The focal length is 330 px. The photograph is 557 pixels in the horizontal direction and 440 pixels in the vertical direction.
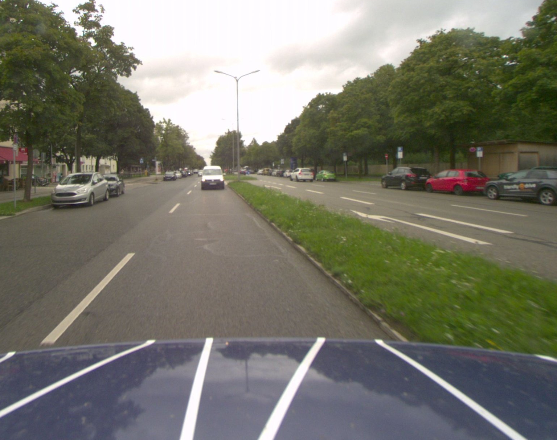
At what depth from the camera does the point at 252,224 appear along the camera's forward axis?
986 centimetres

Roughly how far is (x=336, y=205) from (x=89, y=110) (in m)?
15.3

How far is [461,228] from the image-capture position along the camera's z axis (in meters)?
9.96

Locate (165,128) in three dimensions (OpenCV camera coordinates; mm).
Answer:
(-22780, -17983, 61102)

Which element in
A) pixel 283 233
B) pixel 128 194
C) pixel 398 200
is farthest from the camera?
pixel 128 194

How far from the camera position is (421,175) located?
25.1 meters

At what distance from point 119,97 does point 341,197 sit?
14.7 metres

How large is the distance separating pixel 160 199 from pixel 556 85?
1813 cm

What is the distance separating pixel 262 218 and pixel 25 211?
996cm

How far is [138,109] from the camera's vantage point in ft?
150

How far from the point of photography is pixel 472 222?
36.9 ft

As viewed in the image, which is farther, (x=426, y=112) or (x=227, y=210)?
(x=426, y=112)

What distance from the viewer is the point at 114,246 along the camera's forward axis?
6.91 meters

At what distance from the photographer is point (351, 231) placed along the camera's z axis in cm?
745

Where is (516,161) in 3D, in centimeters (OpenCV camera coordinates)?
(2223, -602, 3712)

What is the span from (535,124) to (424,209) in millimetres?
39418

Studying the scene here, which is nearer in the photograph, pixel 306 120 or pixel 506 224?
pixel 506 224

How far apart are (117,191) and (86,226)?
10058mm

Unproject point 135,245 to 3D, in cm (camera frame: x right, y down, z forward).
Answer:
(-324, 60, 704)

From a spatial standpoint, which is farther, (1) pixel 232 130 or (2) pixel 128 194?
(1) pixel 232 130

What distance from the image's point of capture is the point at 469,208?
15018 millimetres

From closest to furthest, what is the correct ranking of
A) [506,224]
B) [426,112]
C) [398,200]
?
[506,224]
[398,200]
[426,112]

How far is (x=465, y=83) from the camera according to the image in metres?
23.0
